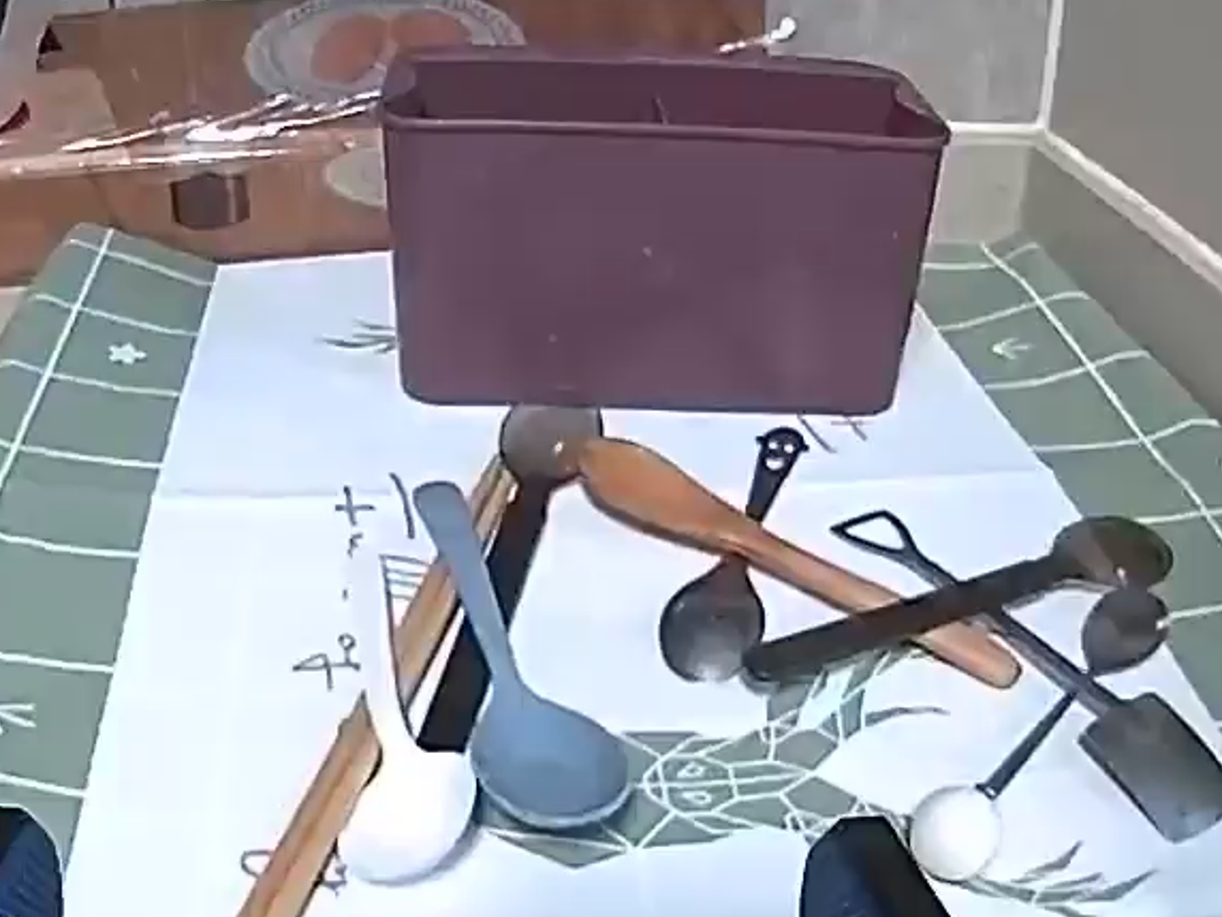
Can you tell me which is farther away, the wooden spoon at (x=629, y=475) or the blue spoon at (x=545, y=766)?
the wooden spoon

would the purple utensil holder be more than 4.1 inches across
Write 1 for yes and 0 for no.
1

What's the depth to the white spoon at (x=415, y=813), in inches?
12 inches

